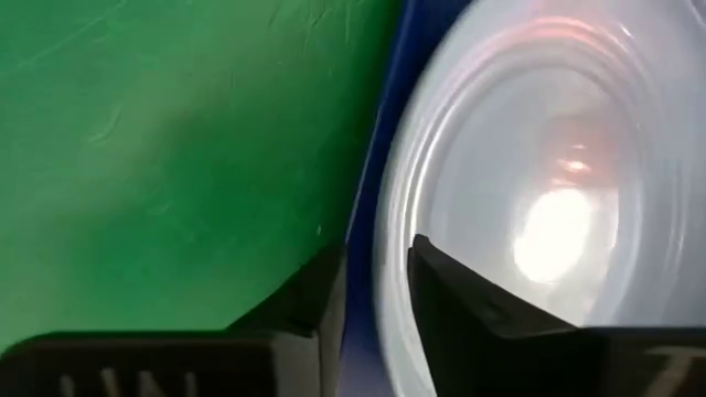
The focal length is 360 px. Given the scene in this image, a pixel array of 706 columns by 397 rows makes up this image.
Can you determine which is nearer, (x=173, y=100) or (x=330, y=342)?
(x=330, y=342)

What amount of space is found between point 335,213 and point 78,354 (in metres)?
0.107

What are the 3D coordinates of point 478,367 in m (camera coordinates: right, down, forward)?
(0.022, 0.029, 0.061)

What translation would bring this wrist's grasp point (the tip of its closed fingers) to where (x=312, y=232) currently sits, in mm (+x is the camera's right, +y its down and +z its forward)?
(-25, -5, 28)

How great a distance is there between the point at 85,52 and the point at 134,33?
0.015m

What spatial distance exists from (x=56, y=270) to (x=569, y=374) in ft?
0.434

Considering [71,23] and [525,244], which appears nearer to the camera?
[71,23]

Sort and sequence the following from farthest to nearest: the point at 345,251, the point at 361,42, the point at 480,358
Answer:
1. the point at 361,42
2. the point at 345,251
3. the point at 480,358

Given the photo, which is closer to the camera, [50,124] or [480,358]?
[480,358]

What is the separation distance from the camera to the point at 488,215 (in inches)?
5.67

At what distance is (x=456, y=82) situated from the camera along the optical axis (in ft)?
0.430

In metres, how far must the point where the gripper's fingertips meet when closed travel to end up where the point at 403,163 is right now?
0.036

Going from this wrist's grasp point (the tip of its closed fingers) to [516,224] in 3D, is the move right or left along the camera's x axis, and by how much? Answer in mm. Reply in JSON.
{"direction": "right", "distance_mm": 58}

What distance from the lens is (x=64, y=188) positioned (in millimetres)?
107

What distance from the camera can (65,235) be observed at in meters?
0.108

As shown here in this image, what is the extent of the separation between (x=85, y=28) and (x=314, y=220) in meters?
0.093

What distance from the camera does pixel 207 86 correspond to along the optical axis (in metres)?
0.120

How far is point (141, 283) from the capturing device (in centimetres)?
11.6

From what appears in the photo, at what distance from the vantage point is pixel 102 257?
112 millimetres

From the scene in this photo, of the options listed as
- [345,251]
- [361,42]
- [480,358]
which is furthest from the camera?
[361,42]

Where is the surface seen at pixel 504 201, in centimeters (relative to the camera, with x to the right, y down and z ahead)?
(6.2, 0.1, 14.6)

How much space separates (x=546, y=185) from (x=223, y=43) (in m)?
0.138

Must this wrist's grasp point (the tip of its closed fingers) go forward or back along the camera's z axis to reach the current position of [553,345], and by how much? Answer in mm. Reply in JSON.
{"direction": "back", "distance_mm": 67}

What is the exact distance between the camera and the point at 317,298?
6.9 cm

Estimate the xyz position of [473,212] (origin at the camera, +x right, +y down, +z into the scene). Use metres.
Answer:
(0.048, 0.006, 0.141)

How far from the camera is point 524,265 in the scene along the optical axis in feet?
0.504
